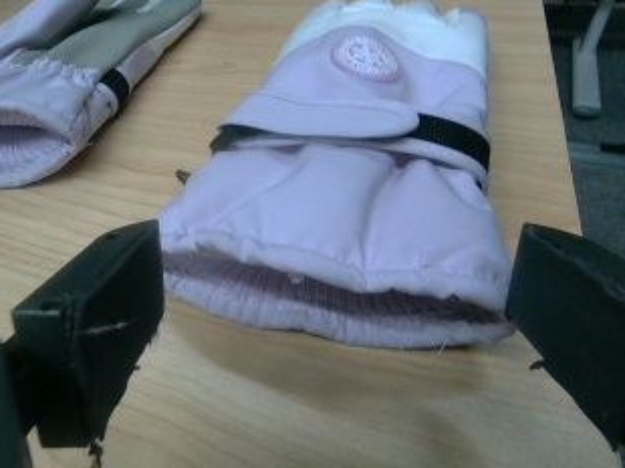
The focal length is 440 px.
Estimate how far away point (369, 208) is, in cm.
11.5
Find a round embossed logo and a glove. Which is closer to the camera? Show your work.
Round embossed logo: pixel (361, 57), depth ≈ 17.7 cm
Glove: pixel (331, 241), depth ≈ 10.2 cm
Comparison: 10.2 < 17.7
Answer: glove
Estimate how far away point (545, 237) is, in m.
0.082
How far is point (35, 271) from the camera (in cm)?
16.9
